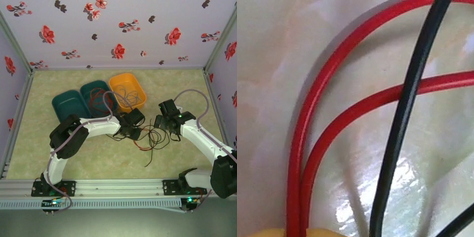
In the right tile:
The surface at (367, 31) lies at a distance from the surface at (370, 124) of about 2.4 cm.
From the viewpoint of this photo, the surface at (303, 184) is 9.3 cm away.
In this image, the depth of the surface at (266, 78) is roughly 8.8 cm.
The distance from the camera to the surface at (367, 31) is 9.5 cm.
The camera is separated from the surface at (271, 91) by 8.9 cm.
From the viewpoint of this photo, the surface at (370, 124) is 9.9 cm away.
